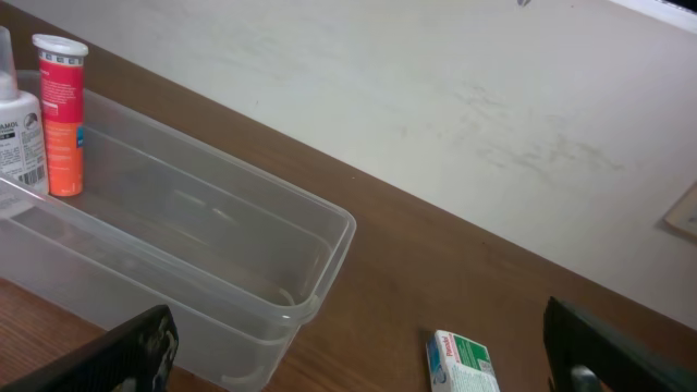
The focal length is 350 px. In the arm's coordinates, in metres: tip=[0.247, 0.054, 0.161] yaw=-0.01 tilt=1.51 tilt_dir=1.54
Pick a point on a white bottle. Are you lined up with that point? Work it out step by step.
White bottle: pixel (23, 151)
Spot straight below the gripper: below the image
Error right in the image ≈ -0.230 m
Error up in the image ≈ 0.187 m
Image right, in the arm's axes = (cos(yaw), sin(yaw)) = (cos(-0.01), sin(-0.01)) = (1.000, -0.010)
Image up, in the arm's axes = (-sin(yaw), cos(yaw)) = (0.010, 1.000)
Move = error right · image right + error up · image up = -0.230 · (1.000, -0.010) + 0.187 · (0.010, 1.000) = (-0.228, 0.189) m
Target = tip + move = (0.247, 0.054) + (-0.228, 0.189) = (0.019, 0.243) m
Length of the move = √((-0.228)² + 0.189²) = 0.296 m
Lined up (within 0.02 m)? 0.296 ≥ 0.02, so no
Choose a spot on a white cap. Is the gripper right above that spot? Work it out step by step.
White cap: pixel (54, 44)
Spot straight below the gripper: below the image
Error right in the image ≈ -0.229 m
Error up in the image ≈ 0.223 m
Image right, in the arm's axes = (cos(yaw), sin(yaw)) = (cos(-0.01), sin(-0.01)) = (1.000, -0.010)
Image up, in the arm's axes = (-sin(yaw), cos(yaw)) = (0.010, 1.000)
Move = error right · image right + error up · image up = -0.229 · (1.000, -0.010) + 0.223 · (0.010, 1.000) = (-0.227, 0.225) m
Target = tip + move = (0.247, 0.054) + (-0.227, 0.225) = (0.020, 0.279) m
Length of the move = √((-0.227)² + 0.225²) = 0.320 m
Lined up (within 0.02 m)? 0.320 ≥ 0.02, so no
